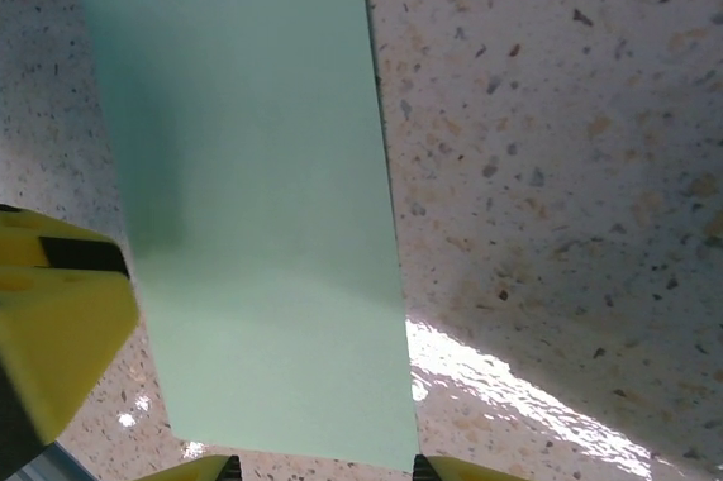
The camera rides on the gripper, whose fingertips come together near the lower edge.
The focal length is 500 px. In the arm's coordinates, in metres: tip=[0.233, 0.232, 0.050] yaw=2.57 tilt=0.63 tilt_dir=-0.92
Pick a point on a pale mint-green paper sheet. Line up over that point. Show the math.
Pale mint-green paper sheet: at (237, 87)
Going straight down, the gripper lands at: (421, 393)
Error right in the picture ≈ -0.058 m
Error up in the picture ≈ 0.078 m
Picture right, in the arm's axes = (cos(yaw), sin(yaw)) = (cos(2.57), sin(2.57)) = (-0.841, 0.541)
Picture up, in the arm's axes = (-sin(yaw), cos(yaw)) = (-0.541, -0.841)
Move = error right · picture right + error up · picture up = -0.058 · (-0.841, 0.541) + 0.078 · (-0.541, -0.841) = (0.007, -0.097) m
New position = tip + move = (0.233, 0.232) + (0.007, -0.097) = (0.240, 0.135) m
Length of the move = √(0.007² + (-0.097)²) = 0.097 m
Lined up to begin with (within 0.02 m)? 0.097 ≥ 0.02, so no
